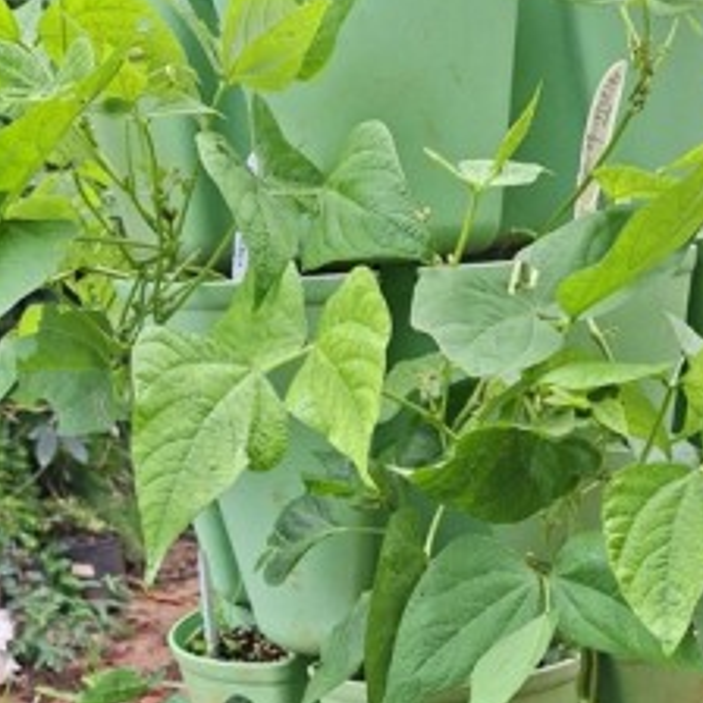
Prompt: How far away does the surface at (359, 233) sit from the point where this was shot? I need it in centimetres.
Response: Estimated at 90.8 centimetres.

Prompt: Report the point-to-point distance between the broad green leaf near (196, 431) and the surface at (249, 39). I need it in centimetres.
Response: It's about 19.0 centimetres.

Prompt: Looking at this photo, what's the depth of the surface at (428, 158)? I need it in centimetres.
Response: 101.9 centimetres.

